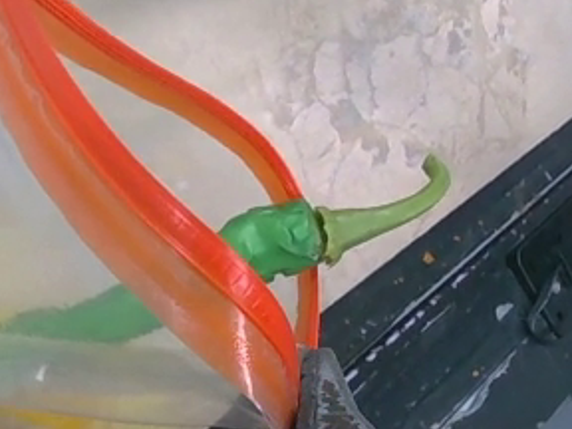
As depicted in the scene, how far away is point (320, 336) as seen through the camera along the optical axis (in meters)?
0.421

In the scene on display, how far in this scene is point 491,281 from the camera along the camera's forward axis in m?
0.498

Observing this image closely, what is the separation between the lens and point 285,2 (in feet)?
1.532

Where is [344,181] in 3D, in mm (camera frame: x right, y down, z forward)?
(35, -19, 457)

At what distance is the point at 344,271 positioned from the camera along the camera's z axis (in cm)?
44.1

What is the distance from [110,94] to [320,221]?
0.223 m

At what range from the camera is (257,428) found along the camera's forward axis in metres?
0.100

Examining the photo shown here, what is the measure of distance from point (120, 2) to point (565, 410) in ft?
1.221

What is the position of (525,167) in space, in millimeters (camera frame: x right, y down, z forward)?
(174, -34, 551)

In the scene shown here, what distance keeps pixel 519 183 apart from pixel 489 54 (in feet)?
0.324

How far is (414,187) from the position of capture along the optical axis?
0.486 meters

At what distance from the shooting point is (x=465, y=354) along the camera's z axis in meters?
0.467

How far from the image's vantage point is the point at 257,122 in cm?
43.4

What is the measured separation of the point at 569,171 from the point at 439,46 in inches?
5.67

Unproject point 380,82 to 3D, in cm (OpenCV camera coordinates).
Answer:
(6.1, -8.4, 49.3)

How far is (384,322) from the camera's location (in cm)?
44.6

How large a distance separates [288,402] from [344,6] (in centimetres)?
41.5
